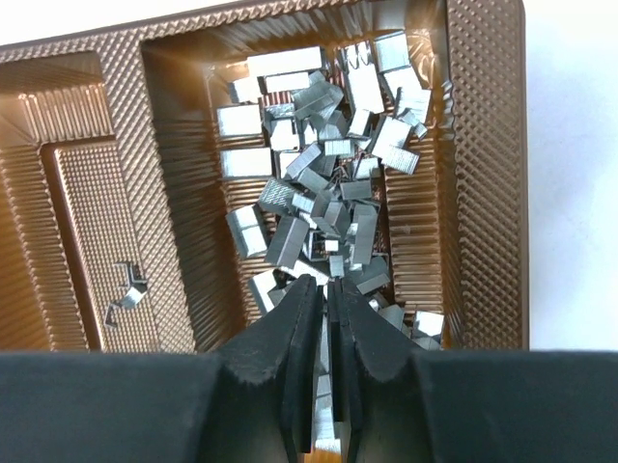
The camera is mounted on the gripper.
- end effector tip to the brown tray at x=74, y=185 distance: 13.6 centimeters
